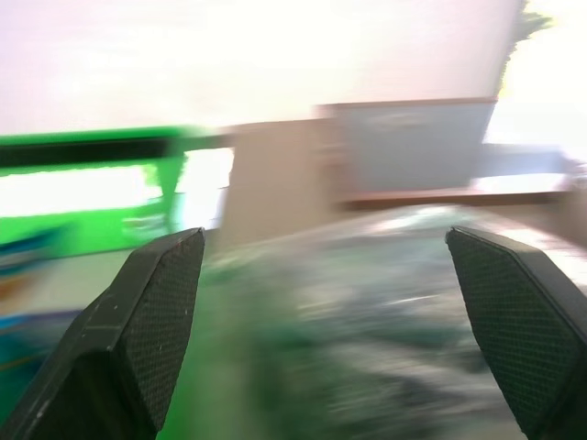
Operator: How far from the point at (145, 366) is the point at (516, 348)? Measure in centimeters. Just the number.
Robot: 7.2
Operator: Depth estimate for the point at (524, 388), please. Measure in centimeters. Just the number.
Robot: 7.0
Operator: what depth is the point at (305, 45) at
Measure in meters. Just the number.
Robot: 0.555
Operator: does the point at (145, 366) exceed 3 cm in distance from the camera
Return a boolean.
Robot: True
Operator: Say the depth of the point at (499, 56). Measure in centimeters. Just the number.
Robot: 62.1
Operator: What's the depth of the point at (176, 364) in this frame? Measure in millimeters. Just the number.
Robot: 80
